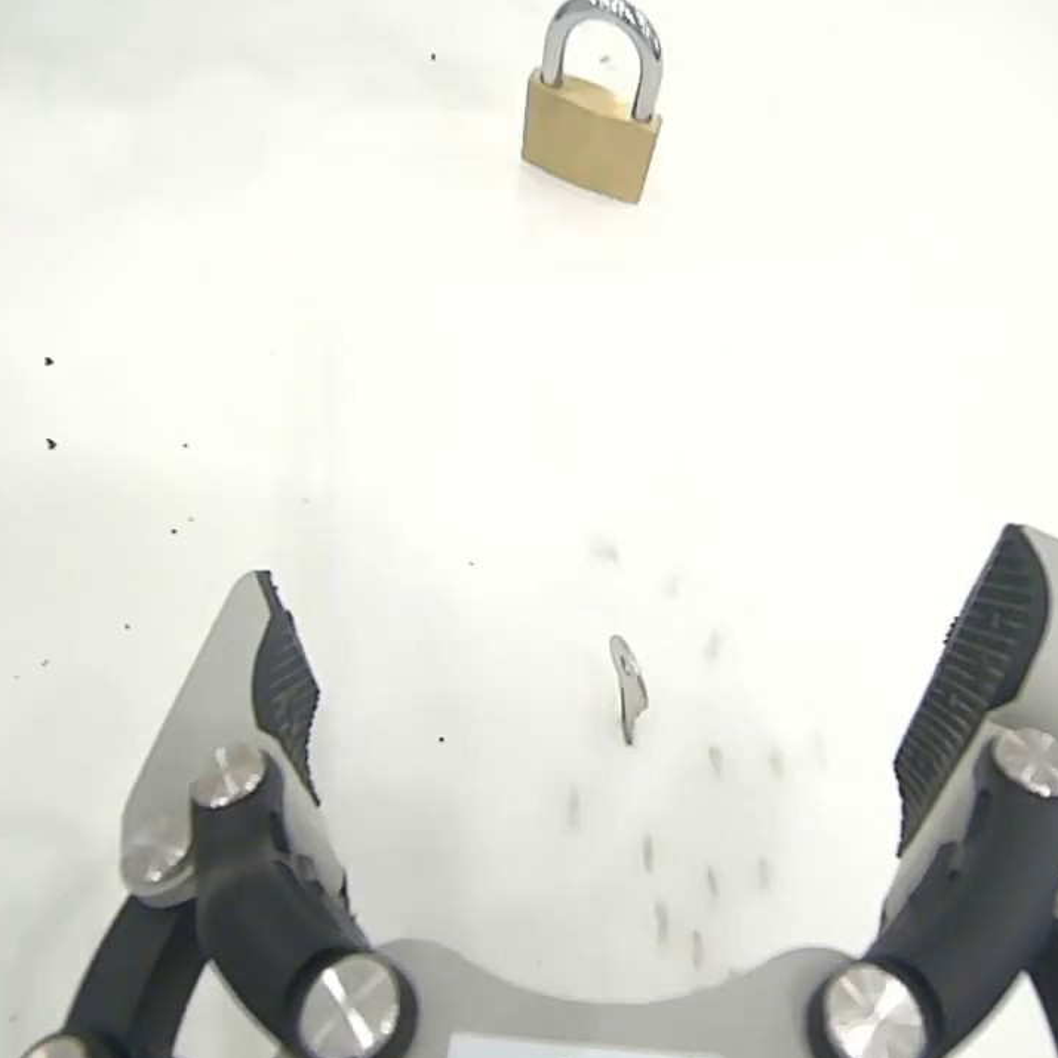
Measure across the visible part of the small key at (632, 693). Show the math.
Real span ≈ 2.3 cm
Endpoints: (624, 639), (637, 726)
Span in pixels = √((637 − 624)² + (726 − 639)²) = 88 px
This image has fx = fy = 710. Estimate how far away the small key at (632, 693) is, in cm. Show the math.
Distance from the camera = focal length × real span / span in pixels = 710 × 2.3 / 88 = 18.6 cm
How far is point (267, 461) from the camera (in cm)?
19.4
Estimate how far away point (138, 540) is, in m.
0.181
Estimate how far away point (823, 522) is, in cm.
21.3
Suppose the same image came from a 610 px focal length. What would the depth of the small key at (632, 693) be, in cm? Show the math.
Distance from the camera = focal length × real span / span in pixels = 610 × 2.3 / 88 = 15.9 cm
